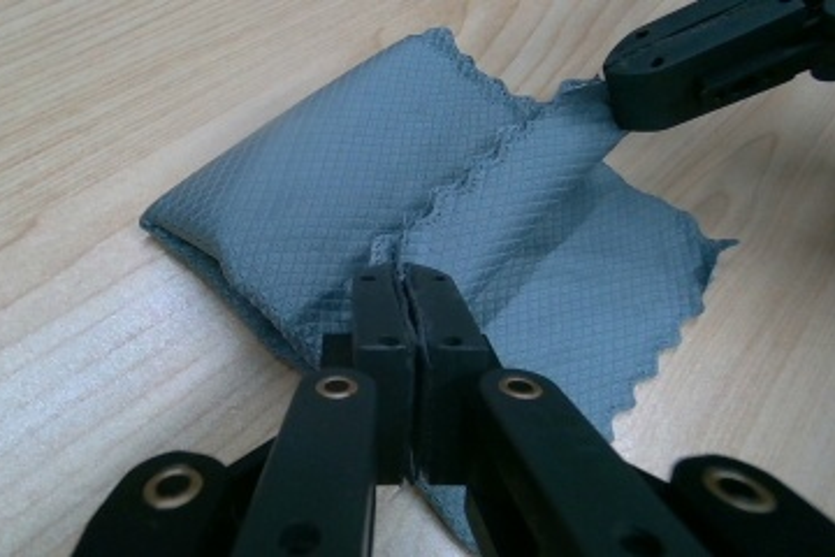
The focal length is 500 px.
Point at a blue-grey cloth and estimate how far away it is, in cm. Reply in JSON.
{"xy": [439, 172], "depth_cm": 13.5}
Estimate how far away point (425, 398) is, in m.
0.076
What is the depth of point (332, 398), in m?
0.069
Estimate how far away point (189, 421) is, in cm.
11.7
